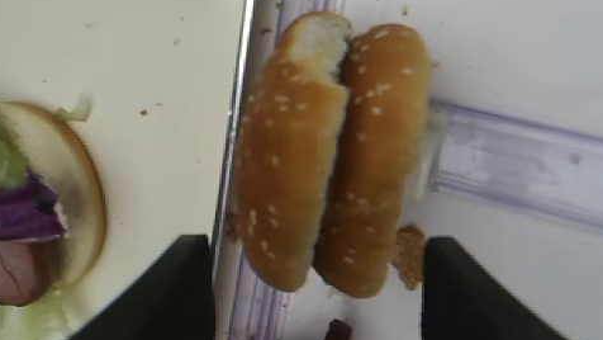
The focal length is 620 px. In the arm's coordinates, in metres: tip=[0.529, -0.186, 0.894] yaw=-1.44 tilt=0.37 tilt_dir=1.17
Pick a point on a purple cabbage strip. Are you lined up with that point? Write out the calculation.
Purple cabbage strip: at (18, 215)
Going straight down, the gripper lands at: (370, 209)
Error right in the picture ≈ -0.141 m
Error up in the picture ≈ -0.029 m
Picture right, in the arm's axes = (cos(yaw), sin(yaw)) = (cos(-1.44), sin(-1.44)) = (0.130, -0.991)
Picture up, in the arm's axes = (-sin(yaw), cos(yaw)) = (0.991, 0.130)
Move = error right · picture right + error up · picture up = -0.141 · (0.130, -0.991) + (-0.029) · (0.991, 0.130) = (-0.047, 0.136) m
New position = tip + move = (0.529, -0.186) + (-0.047, 0.136) = (0.482, -0.050) m
Length of the move = √((-0.047)² + 0.136²) = 0.144 m
Lined up (within 0.02 m)? 0.144 ≥ 0.02, so no
